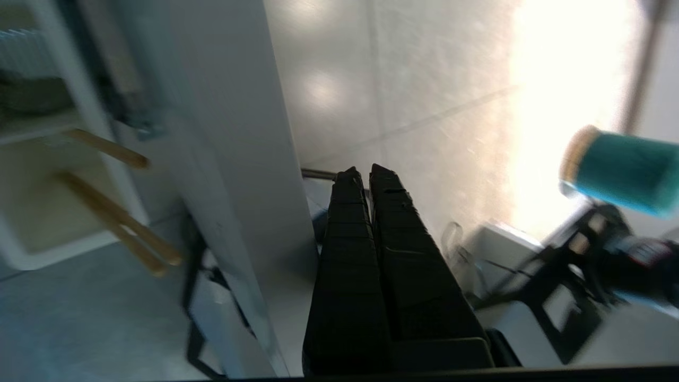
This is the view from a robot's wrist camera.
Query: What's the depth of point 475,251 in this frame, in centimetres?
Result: 170.9 cm
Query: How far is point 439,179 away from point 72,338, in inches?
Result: 47.1 in
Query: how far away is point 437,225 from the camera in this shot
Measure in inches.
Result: 56.6 in
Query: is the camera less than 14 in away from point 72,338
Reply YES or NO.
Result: NO
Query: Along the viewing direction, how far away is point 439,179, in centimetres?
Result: 132.7 cm
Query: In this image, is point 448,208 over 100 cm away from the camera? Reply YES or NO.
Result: YES
